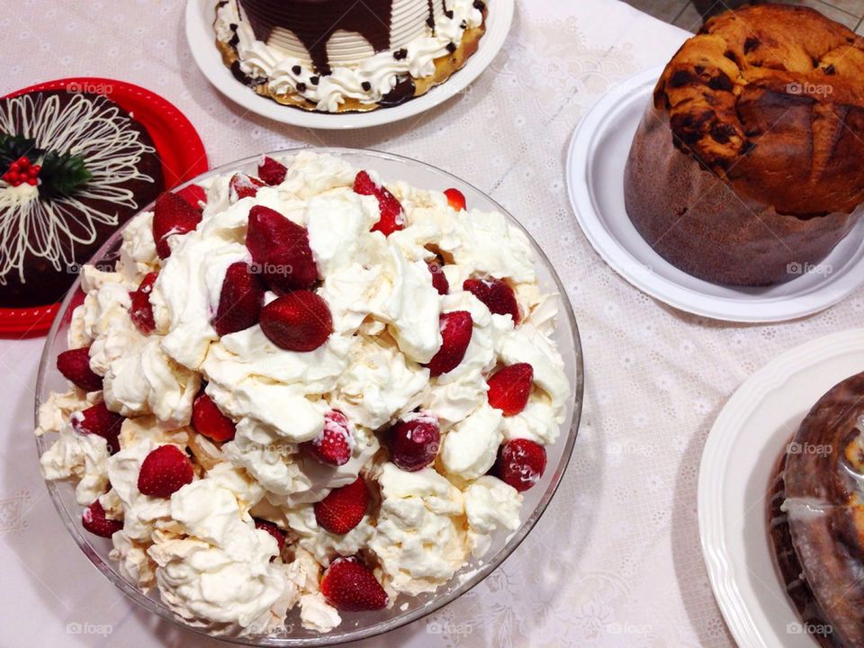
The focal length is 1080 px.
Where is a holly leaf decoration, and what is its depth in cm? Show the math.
Location: (61, 175)
Opposite edges: (39, 186), (83, 163)
Apparent size = sqrt((83 - 39)^2 + (186 - 163)^2) = 50 px
True size ≈ 3.0 cm
Depth = focal length * true size / apparent size = 1080 * 3.0 / 50 = 64.8 cm
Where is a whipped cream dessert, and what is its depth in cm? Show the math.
Location: (306, 393)
Opposite edges: (47, 476), (554, 307)
Apparent size = sqrt((554 - 47)^2 + (476 - 307)^2) = 534 px
True size ≈ 24.2 cm
Depth = focal length * true size / apparent size = 1080 * 24.2 / 534 = 48.9 cm
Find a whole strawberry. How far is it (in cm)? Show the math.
Location: (297, 321)
Opposite edges: (260, 320), (332, 321)
Apparent size = sqrt((332 - 260)^2 + (321 - 320)^2) = 72 px
True size ≈ 3.1 cm
Depth = focal length * true size / apparent size = 1080 * 3.1 / 72 = 46.5 cm
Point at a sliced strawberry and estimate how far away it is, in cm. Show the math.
Location: (281, 250)
Opposite edges: (254, 206), (303, 288)
Apparent size = sqrt((303 - 254)^2 + (288 - 206)^2) = 96 px
True size ≈ 4.2 cm
Depth = focal length * true size / apparent size = 1080 * 4.2 / 96 = 47.2 cm
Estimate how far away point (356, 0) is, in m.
0.654
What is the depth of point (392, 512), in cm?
47.7
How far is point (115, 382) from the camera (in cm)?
49.3
